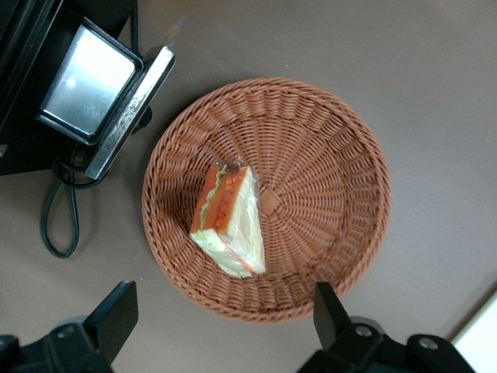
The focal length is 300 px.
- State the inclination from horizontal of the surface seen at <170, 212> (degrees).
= 61
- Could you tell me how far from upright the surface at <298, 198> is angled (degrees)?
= 88
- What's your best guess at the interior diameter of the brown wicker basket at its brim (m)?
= 0.27
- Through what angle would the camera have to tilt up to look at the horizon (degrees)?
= 81
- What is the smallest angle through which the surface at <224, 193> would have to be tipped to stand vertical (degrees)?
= 23
